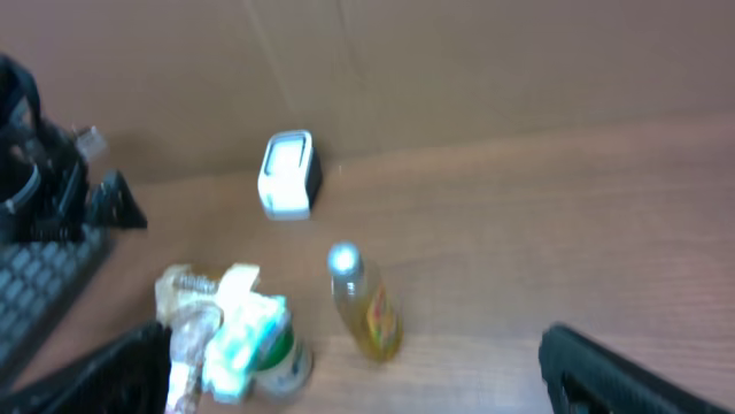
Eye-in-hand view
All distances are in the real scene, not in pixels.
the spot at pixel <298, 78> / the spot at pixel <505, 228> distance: 42 centimeters.
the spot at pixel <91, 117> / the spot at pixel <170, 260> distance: 39 centimeters.
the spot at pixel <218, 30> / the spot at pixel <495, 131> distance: 49 centimeters.
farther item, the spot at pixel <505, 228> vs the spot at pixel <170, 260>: The spot at pixel <170, 260>.
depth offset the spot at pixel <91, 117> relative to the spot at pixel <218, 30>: 18 centimeters.
